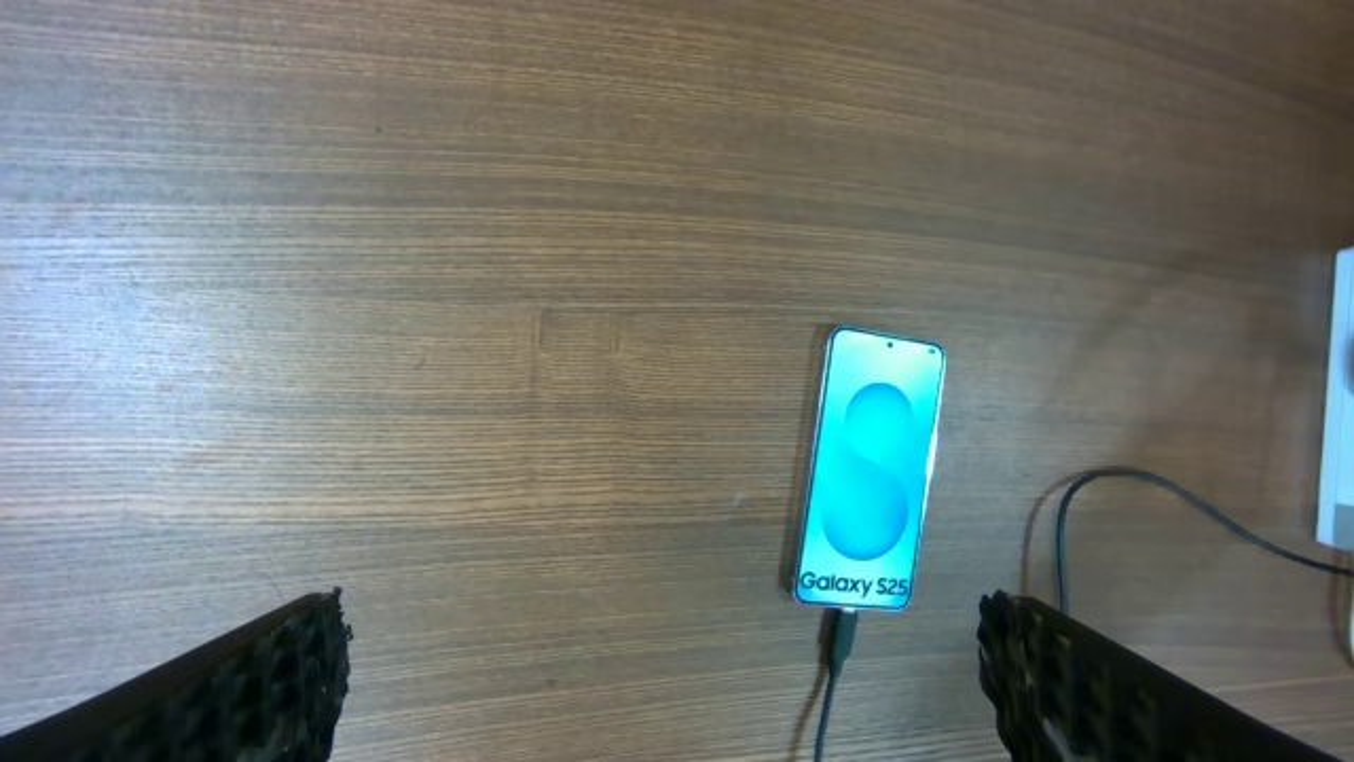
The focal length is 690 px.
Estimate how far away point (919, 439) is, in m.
0.370
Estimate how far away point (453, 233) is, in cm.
31.4
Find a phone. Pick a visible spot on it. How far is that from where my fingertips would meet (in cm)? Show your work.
Where the fingertips would meet: pixel (671, 626), depth ≈ 9.5 cm
Phone: pixel (872, 456), depth ≈ 36.4 cm
Ahead = object depth - fingertip depth = 36.4 - 9.5 = 26.9 cm
Right of the fingertips ≈ 10.4 cm
Down from the fingertips ≈ 0.5 cm
Total distance = √(ahead² + right² + down²) = √(26.9² + 10.4² + 0.5²) = 28.8 cm
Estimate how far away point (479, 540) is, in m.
0.319
